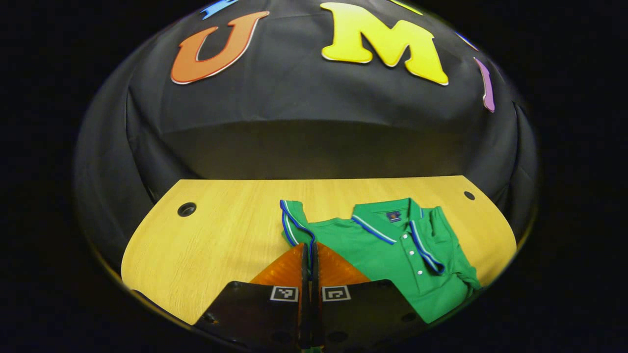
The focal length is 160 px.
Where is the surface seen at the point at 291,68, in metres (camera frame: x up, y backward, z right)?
(0.260, -0.245, -0.043)

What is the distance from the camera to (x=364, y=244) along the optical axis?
0.738 feet

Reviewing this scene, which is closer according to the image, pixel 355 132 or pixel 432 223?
pixel 432 223

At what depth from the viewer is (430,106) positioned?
0.933ft

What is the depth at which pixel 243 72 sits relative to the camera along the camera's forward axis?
9.32 inches

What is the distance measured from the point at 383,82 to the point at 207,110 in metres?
0.411

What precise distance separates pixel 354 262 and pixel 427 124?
41.2 cm

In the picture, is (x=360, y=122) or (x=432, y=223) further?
(x=360, y=122)

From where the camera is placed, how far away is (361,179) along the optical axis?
16.07 inches

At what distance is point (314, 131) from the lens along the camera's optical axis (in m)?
0.324

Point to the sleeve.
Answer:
(292, 226)

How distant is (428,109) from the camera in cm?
28.9

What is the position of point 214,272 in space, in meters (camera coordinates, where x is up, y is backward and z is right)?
(-0.162, -0.164, -0.151)

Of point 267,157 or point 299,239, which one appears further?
point 267,157

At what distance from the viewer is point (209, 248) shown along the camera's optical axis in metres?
0.202

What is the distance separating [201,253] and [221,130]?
0.297m

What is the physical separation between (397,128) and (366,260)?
0.332 m

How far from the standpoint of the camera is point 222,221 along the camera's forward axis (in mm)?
261
